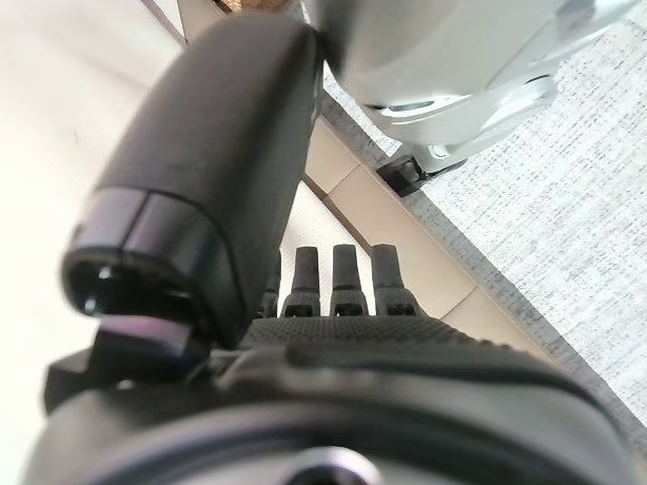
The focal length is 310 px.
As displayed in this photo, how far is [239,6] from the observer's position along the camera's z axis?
555mm

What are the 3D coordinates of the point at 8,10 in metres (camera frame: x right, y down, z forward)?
(-0.396, -0.294, 0.356)

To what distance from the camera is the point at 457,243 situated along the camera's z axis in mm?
650

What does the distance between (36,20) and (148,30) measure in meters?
0.134

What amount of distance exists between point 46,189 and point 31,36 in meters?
0.205

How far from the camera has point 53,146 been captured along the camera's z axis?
1.111ft

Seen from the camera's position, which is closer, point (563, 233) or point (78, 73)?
point (78, 73)

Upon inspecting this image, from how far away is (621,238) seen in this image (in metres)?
0.601

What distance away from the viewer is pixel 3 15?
0.354 metres

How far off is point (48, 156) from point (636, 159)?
87.0cm

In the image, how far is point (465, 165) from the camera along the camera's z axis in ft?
2.027

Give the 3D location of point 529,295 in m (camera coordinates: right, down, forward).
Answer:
(0.392, 0.101, 0.648)

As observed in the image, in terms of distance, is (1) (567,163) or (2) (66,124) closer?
(2) (66,124)

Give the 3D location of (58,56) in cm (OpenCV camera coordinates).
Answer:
(-32.7, -23.0, 36.2)

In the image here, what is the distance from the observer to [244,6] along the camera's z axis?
22.12 inches

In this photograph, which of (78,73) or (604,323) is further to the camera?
(604,323)

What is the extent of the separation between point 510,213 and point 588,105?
20.9 cm

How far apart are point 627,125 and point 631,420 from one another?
54.4 cm

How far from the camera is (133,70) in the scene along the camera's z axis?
400 millimetres

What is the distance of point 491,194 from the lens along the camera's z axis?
24.47 inches

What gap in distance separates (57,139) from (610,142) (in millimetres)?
824
